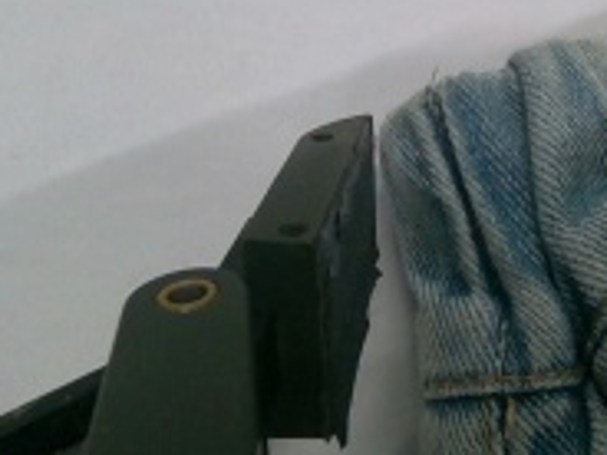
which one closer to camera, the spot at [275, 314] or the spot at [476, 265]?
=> spot at [275, 314]
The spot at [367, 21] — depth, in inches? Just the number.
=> 5.5
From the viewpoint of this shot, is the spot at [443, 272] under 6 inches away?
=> Yep.
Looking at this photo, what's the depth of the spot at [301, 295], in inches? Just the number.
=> 2.9
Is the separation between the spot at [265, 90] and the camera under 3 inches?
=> Nope.
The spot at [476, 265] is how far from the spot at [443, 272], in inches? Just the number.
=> 0.2
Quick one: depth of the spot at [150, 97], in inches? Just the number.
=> 5.1
